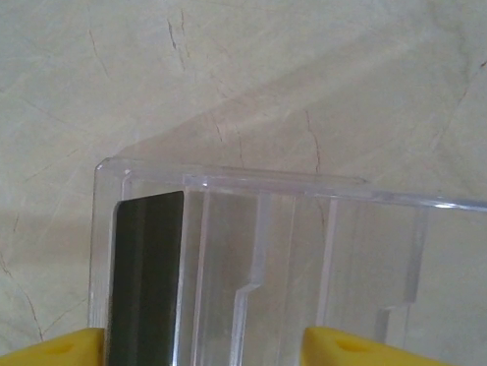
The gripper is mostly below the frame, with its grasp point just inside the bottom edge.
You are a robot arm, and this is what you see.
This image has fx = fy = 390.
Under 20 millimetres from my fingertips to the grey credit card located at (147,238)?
no
